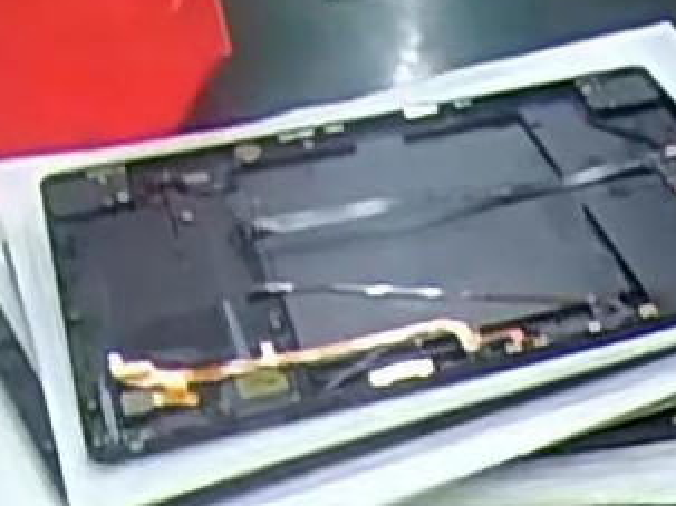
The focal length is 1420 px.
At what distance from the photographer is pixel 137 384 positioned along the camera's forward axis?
0.435m

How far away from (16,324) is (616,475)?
205mm

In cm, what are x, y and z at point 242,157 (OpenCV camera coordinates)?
(-3.4, -3.5, 53.6)

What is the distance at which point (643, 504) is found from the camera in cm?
41.3

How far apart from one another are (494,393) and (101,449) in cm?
11.5

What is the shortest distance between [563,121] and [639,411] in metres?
0.155

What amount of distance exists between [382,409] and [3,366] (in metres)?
0.133

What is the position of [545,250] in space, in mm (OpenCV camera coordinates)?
(70, -1, 480)

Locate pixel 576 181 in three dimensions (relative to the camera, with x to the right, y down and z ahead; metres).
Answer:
(0.086, -0.026, 0.511)

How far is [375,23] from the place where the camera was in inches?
27.30

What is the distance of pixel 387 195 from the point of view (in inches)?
19.95

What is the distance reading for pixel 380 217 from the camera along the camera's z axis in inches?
19.66

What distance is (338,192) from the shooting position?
506mm

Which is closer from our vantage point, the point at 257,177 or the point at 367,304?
the point at 367,304

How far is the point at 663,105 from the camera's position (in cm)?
54.7

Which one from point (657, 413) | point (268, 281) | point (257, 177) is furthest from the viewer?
point (257, 177)

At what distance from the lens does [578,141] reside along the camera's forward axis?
536 millimetres

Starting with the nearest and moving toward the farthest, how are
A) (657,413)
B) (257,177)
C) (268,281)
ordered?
(657,413), (268,281), (257,177)

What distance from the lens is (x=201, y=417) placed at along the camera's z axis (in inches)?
16.53

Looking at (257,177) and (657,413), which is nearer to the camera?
(657,413)

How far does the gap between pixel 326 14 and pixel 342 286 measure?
0.266m

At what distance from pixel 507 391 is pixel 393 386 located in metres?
0.034
